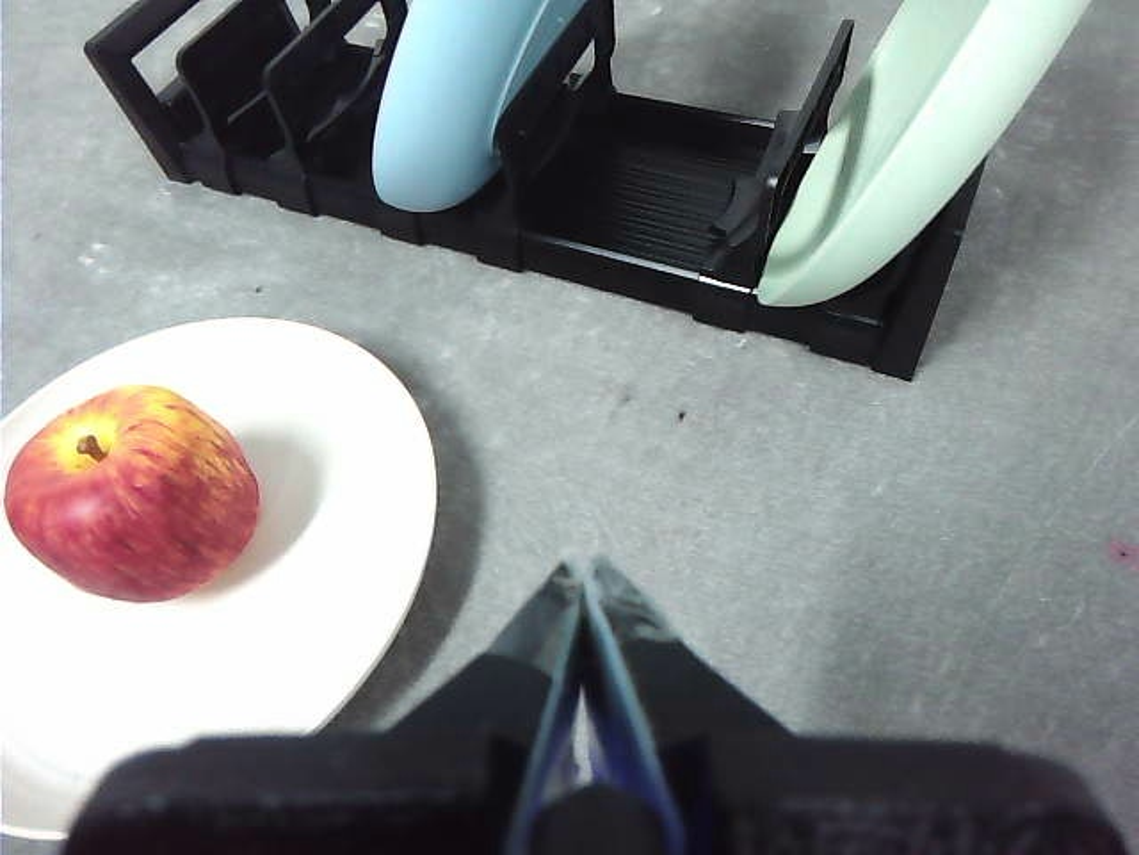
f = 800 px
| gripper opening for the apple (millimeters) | 72 |
